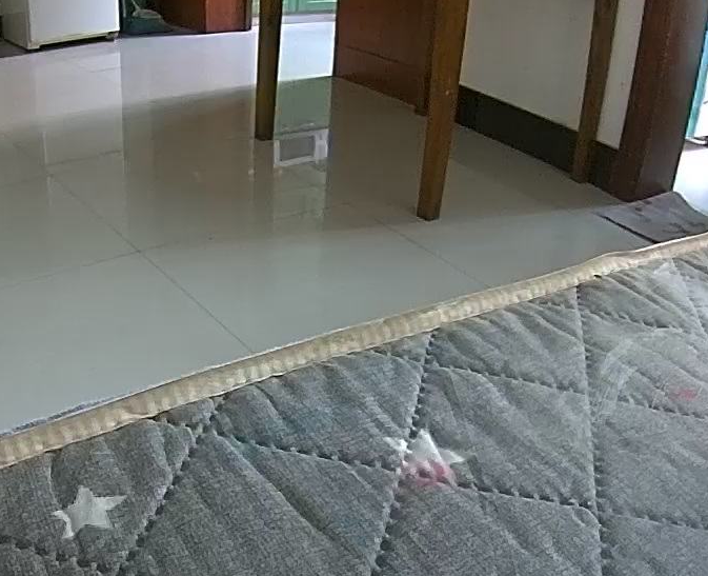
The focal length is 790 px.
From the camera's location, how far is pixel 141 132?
2.489 meters

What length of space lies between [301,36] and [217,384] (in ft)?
12.797

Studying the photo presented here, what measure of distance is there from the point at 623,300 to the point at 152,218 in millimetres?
1730

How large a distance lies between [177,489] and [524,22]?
2.600 meters

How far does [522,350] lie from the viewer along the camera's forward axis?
0.848ft

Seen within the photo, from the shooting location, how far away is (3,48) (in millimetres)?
3723

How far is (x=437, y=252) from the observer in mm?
1901

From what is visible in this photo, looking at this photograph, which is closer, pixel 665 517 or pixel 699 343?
pixel 665 517

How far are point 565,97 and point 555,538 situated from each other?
2.490m

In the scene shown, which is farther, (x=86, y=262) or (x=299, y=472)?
(x=86, y=262)

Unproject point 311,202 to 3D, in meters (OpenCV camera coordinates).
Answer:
(-0.108, -0.227, 2.083)

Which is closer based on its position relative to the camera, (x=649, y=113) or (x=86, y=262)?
(x=86, y=262)

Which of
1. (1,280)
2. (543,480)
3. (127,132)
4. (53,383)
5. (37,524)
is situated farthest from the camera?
(127,132)

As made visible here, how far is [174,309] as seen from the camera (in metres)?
1.547

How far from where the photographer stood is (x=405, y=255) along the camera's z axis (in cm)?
186.9

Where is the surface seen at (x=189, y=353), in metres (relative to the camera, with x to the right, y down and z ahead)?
(-0.299, 0.117, 1.412)

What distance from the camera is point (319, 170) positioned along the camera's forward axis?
7.576 ft

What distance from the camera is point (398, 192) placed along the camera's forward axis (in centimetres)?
221.1

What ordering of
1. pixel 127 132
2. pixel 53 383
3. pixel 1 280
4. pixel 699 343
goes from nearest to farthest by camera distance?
pixel 699 343 < pixel 53 383 < pixel 1 280 < pixel 127 132

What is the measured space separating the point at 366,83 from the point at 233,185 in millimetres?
1252

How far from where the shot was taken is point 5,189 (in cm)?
202.3

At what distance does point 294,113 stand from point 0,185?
112.7 centimetres

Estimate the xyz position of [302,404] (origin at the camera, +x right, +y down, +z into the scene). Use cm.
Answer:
(-1.4, 3.3, 21.9)
